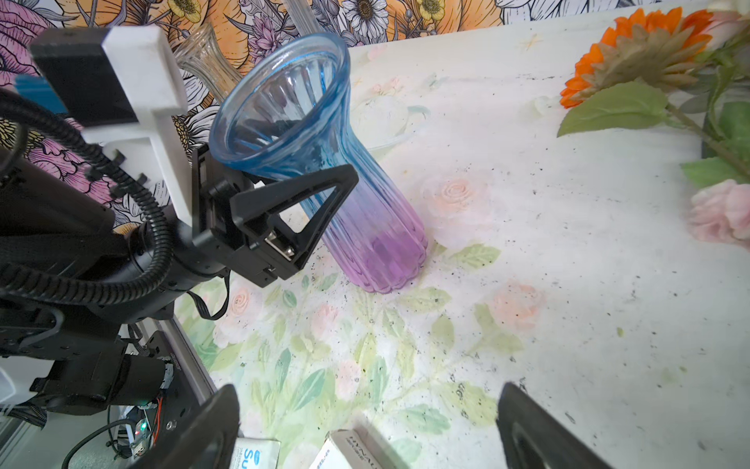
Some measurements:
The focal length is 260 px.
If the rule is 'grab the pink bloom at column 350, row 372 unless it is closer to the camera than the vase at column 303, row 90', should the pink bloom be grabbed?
yes
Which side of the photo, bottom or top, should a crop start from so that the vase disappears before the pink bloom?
top
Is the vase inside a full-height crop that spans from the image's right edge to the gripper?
no
